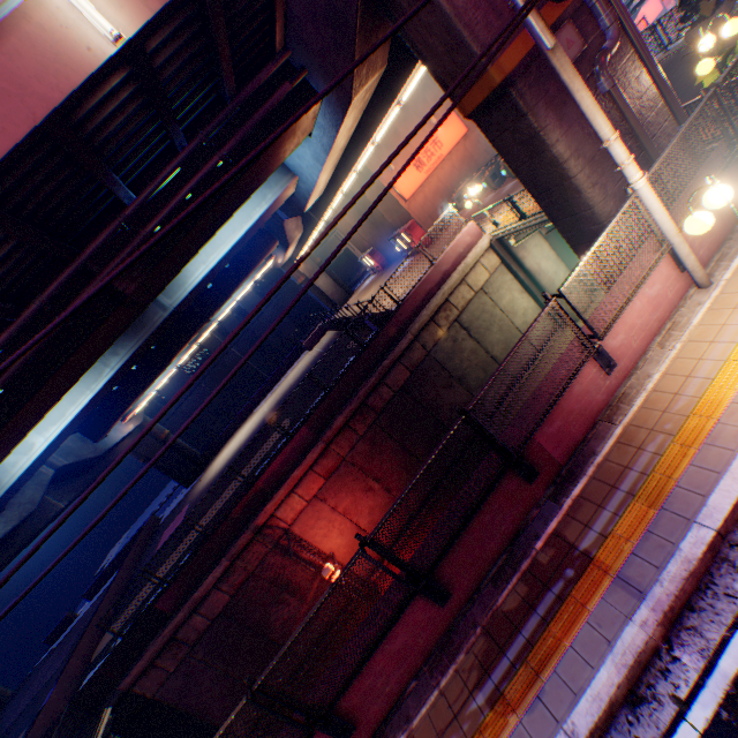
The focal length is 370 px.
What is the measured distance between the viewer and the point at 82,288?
8625mm

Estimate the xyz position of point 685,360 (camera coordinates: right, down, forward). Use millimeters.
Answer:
(4973, -136, 5797)

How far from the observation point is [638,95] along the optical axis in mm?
7727

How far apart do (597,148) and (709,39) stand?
3.39m

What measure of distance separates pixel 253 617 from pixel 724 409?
1758 centimetres

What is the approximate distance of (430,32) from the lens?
6.97 m

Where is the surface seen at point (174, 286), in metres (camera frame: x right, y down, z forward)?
(-7.37, -3.13, 13.99)

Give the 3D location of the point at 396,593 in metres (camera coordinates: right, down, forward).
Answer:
(0.42, 3.47, 5.70)

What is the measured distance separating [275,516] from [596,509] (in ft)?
43.1

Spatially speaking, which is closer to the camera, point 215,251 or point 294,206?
point 215,251

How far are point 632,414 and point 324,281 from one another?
3309 centimetres

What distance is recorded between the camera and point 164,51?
6816mm

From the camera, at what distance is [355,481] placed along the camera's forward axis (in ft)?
53.9

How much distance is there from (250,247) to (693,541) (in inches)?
1023

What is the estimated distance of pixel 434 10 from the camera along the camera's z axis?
21.7 feet

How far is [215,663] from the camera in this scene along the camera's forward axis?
15367mm

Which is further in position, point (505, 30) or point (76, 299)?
point (76, 299)

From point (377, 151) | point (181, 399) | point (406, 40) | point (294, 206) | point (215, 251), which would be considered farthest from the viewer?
point (181, 399)

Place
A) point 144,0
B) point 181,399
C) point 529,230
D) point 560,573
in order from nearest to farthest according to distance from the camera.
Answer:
1. point 560,573
2. point 144,0
3. point 529,230
4. point 181,399

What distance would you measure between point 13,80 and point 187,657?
18.8 meters

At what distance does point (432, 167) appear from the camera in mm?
24438

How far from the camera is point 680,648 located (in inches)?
153

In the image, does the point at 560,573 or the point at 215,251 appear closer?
the point at 560,573
